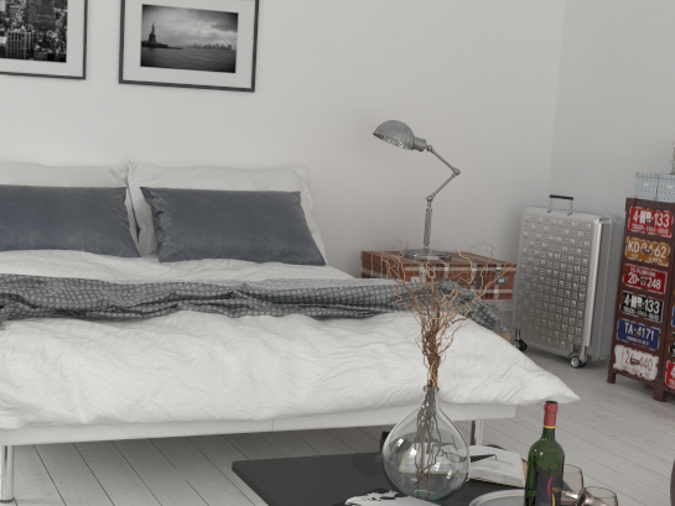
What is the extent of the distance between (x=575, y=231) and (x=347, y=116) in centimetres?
136

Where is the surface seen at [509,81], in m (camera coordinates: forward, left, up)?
(6.40, -0.98, 0.98)

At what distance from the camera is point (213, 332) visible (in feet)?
11.7

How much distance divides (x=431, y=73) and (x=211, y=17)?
4.29ft

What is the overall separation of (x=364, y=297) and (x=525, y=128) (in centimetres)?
275

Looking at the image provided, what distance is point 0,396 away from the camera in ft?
10.2

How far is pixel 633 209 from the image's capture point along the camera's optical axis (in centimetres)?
547

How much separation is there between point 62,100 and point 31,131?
0.22 meters

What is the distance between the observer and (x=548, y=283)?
6.07m

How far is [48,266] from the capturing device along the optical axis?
14.9 ft

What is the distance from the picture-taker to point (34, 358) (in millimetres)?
3216

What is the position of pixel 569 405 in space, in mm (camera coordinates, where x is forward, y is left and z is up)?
(5073, -1060, -700)

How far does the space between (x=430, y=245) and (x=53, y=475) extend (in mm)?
3202

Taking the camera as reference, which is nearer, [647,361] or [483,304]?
[483,304]

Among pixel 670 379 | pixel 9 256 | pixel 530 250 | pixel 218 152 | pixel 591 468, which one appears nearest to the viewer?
pixel 591 468

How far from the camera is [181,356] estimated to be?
3.40m

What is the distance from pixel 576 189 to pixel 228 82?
2.09 meters

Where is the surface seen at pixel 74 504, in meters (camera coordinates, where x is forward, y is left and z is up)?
(3.34, 0.81, -0.78)

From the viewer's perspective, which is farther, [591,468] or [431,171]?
[431,171]

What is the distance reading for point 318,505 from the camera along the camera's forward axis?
2.57 m

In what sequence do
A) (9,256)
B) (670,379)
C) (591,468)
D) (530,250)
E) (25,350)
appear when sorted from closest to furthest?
1. (25,350)
2. (591,468)
3. (9,256)
4. (670,379)
5. (530,250)

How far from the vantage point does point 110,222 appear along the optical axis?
16.1 ft
